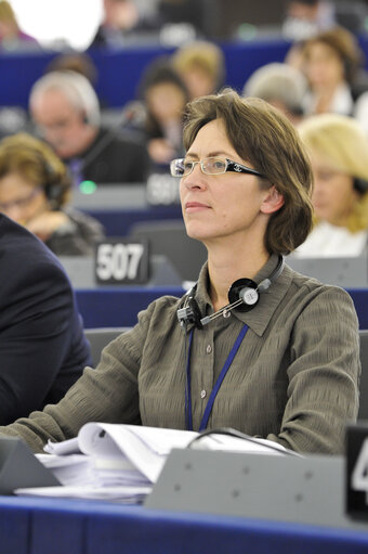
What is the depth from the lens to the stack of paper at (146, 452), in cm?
296.0
